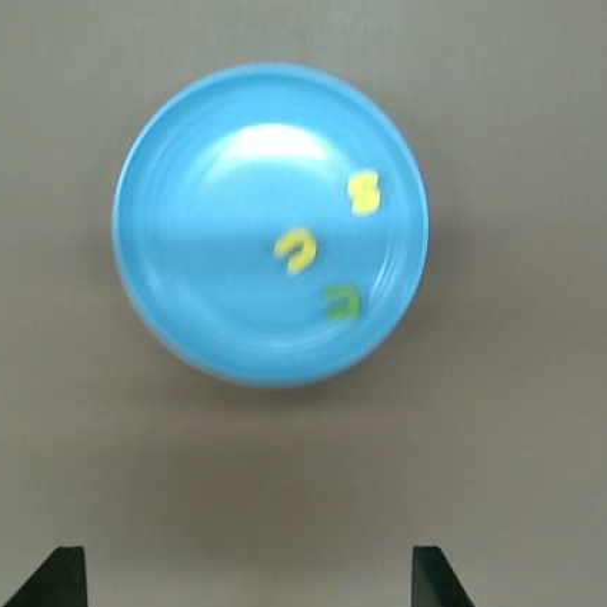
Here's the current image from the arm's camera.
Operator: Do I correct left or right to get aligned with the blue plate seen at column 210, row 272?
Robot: left
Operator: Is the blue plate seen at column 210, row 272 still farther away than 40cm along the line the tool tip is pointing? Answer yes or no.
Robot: no
